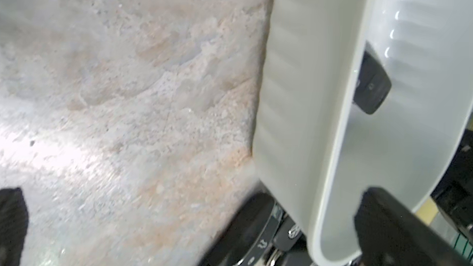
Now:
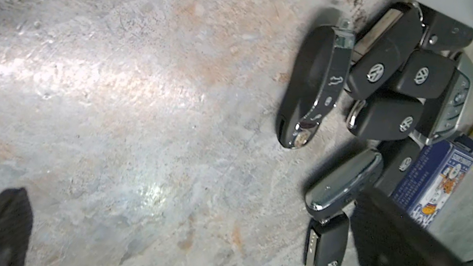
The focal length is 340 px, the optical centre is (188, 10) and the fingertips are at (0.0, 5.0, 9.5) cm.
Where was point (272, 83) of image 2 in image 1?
[209, 240]
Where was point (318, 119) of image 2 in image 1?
out of view
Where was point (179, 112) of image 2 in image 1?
out of view
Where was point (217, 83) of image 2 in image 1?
[164, 246]
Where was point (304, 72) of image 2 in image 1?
[242, 230]
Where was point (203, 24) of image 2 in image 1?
[160, 200]
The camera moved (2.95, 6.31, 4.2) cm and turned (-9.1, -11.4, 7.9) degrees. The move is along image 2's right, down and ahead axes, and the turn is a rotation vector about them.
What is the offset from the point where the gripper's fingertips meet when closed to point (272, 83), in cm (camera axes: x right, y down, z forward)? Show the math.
Same point in image 1: (209, 240)
Lens distortion: small, but non-square pixels can throw off triangulation
Depth by eye ≈ 20.5 cm
Right of the camera ≈ 5.1 cm
Down from the camera ≈ 4.1 cm
Offset = (right, down, depth) - fingertips = (5.1, 4.1, 20.5) - (0.0, 5.0, 9.5) = (5.1, -0.9, 11.0) cm
Would the fingertips close on that exact spot? no
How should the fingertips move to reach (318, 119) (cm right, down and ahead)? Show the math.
Same point in image 1: out of view, so can't triangulate
Depth by eye ≈ 20.8 cm
Right of the camera ≈ 8.0 cm
Down from the camera ≈ 6.3 cm
Offset = (right, down, depth) - fingertips = (8.0, 6.3, 20.8) - (0.0, 5.0, 9.5) = (8.0, 1.3, 11.3) cm
Would the fingertips close on that exact spot? no
